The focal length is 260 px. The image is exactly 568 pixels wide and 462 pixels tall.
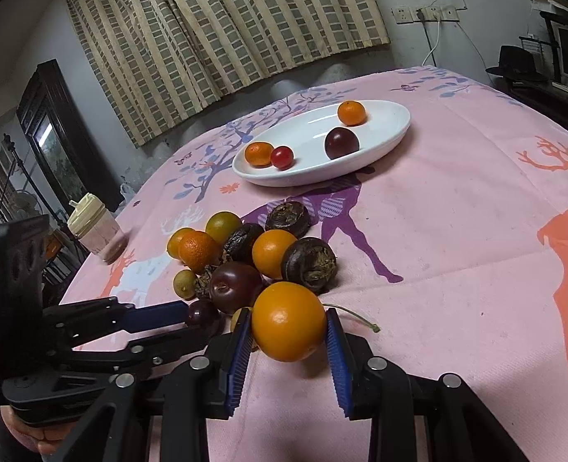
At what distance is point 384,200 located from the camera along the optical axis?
0.214 meters

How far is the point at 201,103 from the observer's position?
1.000 m

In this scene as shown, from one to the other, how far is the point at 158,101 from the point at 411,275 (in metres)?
1.412

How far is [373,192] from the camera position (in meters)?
0.229

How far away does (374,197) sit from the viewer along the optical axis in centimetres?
22.2

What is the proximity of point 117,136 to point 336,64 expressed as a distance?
53.05 inches

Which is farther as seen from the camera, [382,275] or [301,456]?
[382,275]

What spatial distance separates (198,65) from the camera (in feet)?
2.900

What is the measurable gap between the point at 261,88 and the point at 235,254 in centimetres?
114.9

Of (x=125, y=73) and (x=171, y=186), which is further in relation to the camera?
(x=125, y=73)

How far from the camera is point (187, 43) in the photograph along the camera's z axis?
82.1 cm

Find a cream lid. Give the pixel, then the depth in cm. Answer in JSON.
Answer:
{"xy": [87, 210], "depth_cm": 34.1}

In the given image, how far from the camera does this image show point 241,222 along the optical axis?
25.1 cm

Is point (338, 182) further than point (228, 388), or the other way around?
point (338, 182)

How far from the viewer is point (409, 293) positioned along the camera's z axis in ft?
0.455

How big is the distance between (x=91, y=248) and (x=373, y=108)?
1.763 ft

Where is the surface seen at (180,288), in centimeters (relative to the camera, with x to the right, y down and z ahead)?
(-9.4, 5.0, 21.2)

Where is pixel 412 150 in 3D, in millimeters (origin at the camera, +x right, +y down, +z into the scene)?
(146, -95, 257)

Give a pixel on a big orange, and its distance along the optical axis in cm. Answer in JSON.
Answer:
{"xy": [289, 327], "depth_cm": 10.0}
